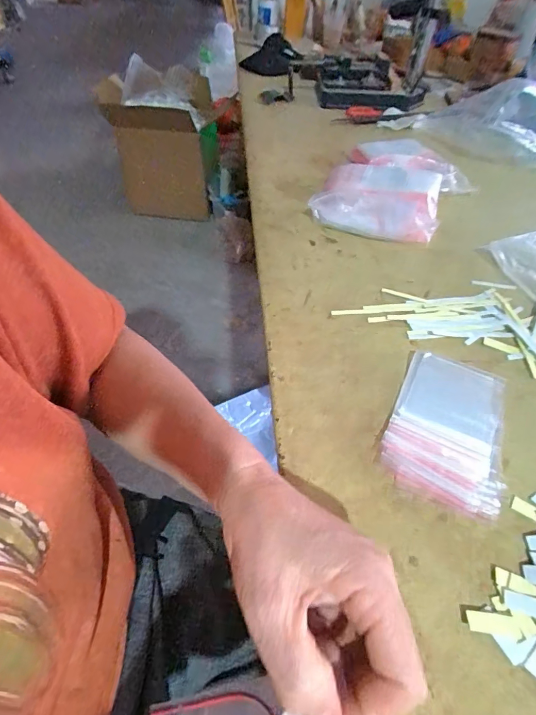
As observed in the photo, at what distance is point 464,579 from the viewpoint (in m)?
0.248

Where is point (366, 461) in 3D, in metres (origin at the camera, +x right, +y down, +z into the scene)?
(0.075, 0.079, 0.302)

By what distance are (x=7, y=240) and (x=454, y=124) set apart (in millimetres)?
738

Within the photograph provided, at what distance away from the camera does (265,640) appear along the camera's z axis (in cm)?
16.2

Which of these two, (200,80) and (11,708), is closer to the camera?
(11,708)

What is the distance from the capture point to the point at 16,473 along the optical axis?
0.217 m

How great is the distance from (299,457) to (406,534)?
89 millimetres

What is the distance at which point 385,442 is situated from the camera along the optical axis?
30.6cm

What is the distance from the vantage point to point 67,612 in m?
0.234

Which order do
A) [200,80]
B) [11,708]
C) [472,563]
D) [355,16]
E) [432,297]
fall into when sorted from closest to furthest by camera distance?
[11,708] → [472,563] → [432,297] → [355,16] → [200,80]

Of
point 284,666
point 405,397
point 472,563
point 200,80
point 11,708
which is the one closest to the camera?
point 284,666

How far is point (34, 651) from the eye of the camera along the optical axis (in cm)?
21.4

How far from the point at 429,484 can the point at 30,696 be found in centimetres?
26.6

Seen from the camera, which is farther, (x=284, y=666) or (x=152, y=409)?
(x=152, y=409)

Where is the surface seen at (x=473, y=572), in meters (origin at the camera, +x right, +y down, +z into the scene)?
(0.129, 0.135, 0.251)

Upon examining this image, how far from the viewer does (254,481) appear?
21.2 cm

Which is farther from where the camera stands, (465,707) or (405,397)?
(405,397)

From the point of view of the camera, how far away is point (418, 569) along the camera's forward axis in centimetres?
25.2

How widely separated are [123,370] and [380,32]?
1353 millimetres

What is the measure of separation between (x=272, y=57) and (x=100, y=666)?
1295mm

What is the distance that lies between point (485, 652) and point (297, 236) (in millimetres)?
450

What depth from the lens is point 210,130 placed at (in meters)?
1.600

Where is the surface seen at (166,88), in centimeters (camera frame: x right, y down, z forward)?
(-41.6, -110.5, 164.1)
